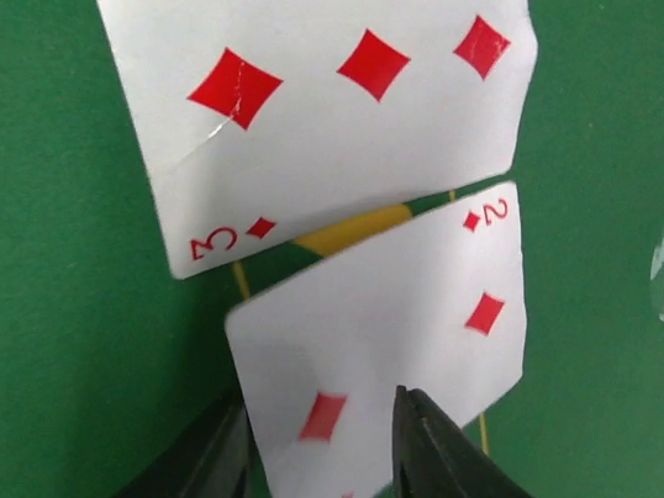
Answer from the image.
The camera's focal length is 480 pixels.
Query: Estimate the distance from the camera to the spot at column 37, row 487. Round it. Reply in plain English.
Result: Roughly 8 cm from the viewpoint.
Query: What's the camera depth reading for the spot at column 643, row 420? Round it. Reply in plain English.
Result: It's about 19 cm away.
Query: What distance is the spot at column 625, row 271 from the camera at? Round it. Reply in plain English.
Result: 16 cm or so.
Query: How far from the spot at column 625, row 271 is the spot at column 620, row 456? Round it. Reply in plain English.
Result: Roughly 8 cm in a straight line.
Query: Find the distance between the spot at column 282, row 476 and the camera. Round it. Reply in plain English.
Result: Its depth is about 10 cm.
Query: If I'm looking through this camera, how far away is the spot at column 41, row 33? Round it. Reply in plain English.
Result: Close to 7 cm.
